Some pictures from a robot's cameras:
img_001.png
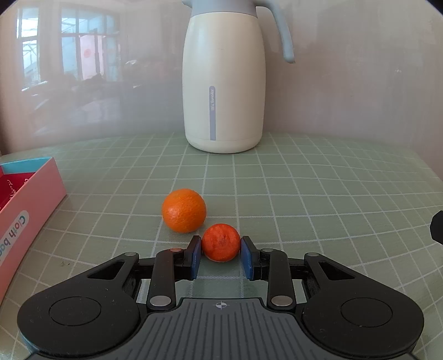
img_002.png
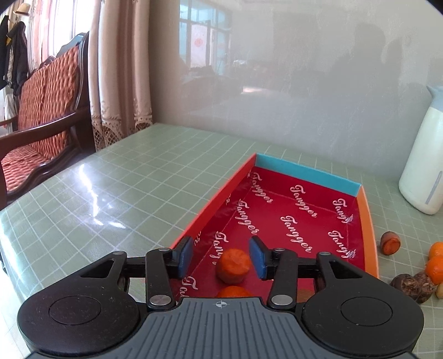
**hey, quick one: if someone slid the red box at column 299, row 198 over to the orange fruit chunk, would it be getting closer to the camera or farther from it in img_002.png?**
Closer

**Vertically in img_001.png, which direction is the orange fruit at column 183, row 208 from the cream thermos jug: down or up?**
Down

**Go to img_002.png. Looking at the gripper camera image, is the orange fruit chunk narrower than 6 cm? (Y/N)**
Y

